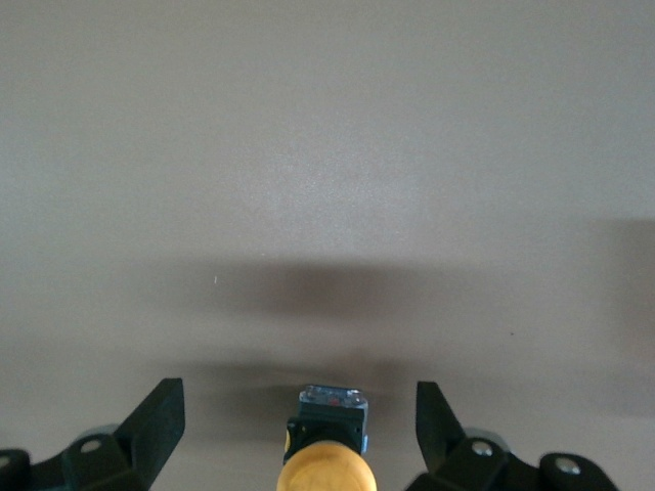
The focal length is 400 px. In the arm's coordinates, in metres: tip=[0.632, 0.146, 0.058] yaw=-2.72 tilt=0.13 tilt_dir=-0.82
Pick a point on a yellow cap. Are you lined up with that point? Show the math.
Yellow cap: at (323, 465)
Going straight down, the gripper lands at: (314, 352)
Gap right in the image ≈ 0.009 m
Gap up in the image ≈ -0.024 m
Image right, in the arm's axes = (cos(yaw), sin(yaw)) = (cos(-2.72), sin(-2.72)) = (-0.912, -0.409)
Image up, in the arm's axes = (-sin(yaw), cos(yaw)) = (0.409, -0.912)
Move = gap right × image right + gap up × image up = 0.009 × (-0.912, -0.409) + (-0.024) × (0.409, -0.912) = (-0.018, 0.018) m
New position = tip + move = (0.632, 0.146) + (-0.018, 0.018) = (0.614, 0.164) m
Distance to move = √((-0.018)² + 0.018²) = 0.025 m
Lined up (within 0.02 m)? 0.025 ≥ 0.02, so no
